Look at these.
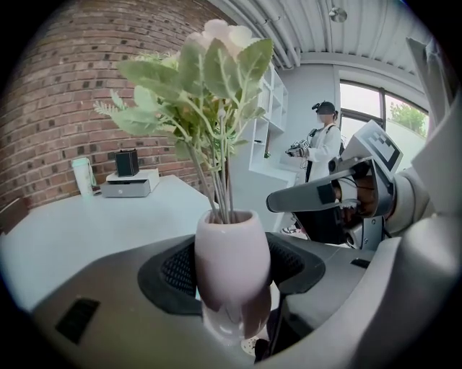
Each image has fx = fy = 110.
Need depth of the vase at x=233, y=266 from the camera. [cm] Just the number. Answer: 6
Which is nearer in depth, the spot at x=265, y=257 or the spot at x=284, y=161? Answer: spot at x=265, y=257
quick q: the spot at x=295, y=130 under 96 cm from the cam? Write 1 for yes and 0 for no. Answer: 0
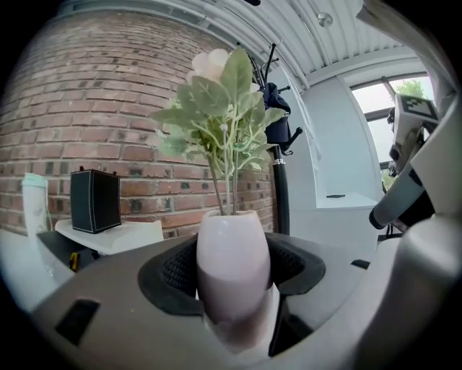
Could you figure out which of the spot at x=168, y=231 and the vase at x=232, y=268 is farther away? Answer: spot at x=168, y=231
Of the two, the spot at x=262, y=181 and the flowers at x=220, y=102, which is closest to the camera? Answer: flowers at x=220, y=102
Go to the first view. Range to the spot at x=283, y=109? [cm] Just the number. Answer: 139
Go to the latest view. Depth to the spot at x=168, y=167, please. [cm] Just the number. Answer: 37
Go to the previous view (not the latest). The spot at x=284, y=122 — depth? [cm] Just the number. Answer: 153
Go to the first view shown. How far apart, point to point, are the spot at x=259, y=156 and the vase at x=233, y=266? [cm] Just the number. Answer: 120
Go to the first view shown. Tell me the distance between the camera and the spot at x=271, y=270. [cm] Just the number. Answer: 7
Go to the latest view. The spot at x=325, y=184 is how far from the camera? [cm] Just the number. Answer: 122
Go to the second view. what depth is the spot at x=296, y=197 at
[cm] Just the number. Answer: 63
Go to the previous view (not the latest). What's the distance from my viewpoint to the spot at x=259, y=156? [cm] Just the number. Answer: 116
